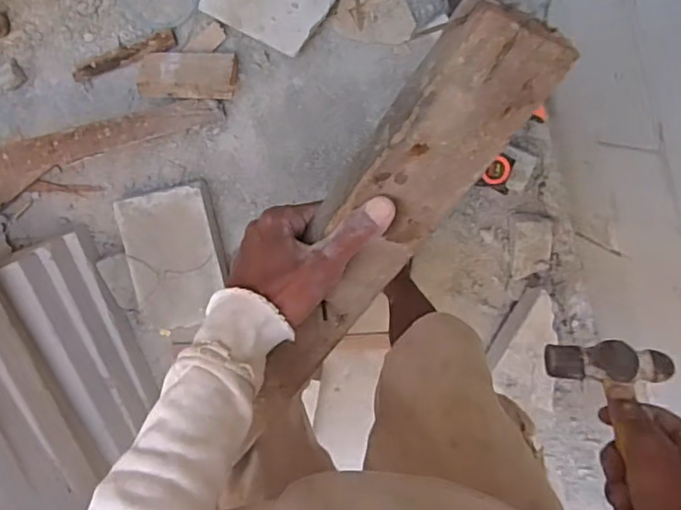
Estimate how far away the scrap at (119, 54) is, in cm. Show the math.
Endpoints: (73, 75), (176, 36)
Actual size ≈ 24.3 cm
Size in pixels = √((176 − 73)² + (75 − 36)²) = 110 px
Focal length ≈ 570 px
Depth = focal length × actual size / size in pixels = 570 × 24.3 / 110 = 125.9 cm
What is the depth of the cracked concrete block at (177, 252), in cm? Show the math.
Endpoints: (150, 192), (189, 341)
Actual size ≈ 34.8 cm
Size in pixels = √((189 − 150)² + (341 − 192)²) = 154 px
Depth = focal length × actual size / size in pixels = 570 × 34.8 / 154 = 128.8 cm
